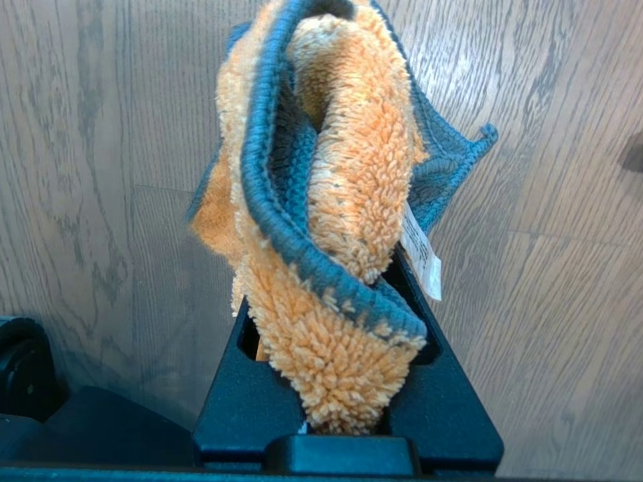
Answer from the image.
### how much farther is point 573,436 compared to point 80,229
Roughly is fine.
99 mm.

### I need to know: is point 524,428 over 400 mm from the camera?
Yes.

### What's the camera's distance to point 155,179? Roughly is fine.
423 mm.

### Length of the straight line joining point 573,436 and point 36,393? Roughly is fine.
626 mm.

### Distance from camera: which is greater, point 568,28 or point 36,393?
Point 36,393.

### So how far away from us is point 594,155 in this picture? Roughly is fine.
417 mm.

